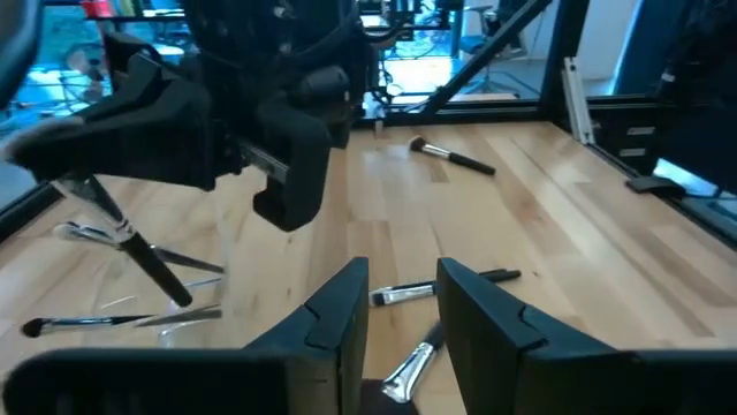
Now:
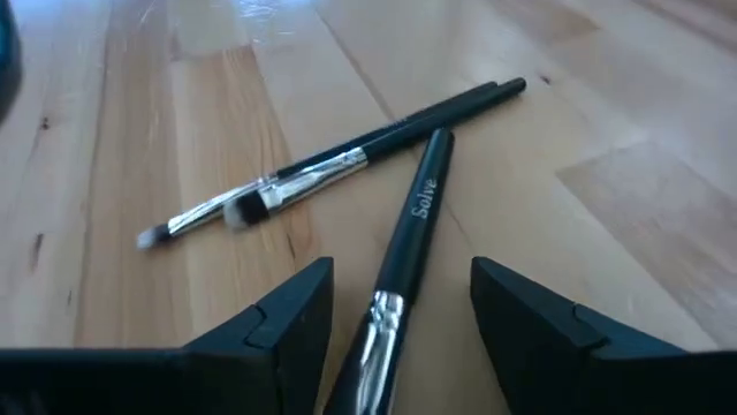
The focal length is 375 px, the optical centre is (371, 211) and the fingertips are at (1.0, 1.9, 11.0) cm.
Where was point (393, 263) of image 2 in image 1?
[431, 333]
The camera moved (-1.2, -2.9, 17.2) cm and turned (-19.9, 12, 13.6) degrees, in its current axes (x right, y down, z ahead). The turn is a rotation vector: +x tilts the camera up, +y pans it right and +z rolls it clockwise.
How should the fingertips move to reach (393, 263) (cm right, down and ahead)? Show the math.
In image 1: (431, 333)
Lens distortion: small
With the camera's turn undone = (431, 333) rotated by (19.9, -12, -13.6) degrees = (361, 191)
Shift in y = 191 - 263 = -72 px
Pixels from centre = 191 - 211 = -20 px
Depth = (focal length * move down - pixels from centre * move ahead) / shift = (375 * (-2.9) - (-20) * 17.2) / (-72) = (-1087.5 - (-344)) / (-72) = -743.5 / (-72) = 10.3 cm
Right of the camera = (x - centre x) * depth / focal length = (393 - 371) * 10.3 / 375 = 0.6 cm
Down from the camera = (y - centre y) * depth / focal length = (263 - 211) * 10.3 / 375 = 1.4 cm
Offset = (right, down, depth) - fingertips = (0.6, 1.4, 10.3) - (1.0, 1.9, 11.0) = (-0.4, -0.5, -0.7) cm
Between the fingers? yes
